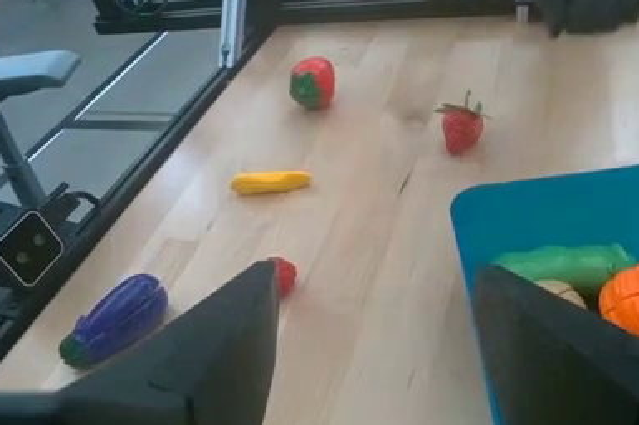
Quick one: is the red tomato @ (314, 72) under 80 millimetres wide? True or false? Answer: True.
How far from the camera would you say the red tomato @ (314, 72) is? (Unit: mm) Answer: Roughly 506 millimetres.
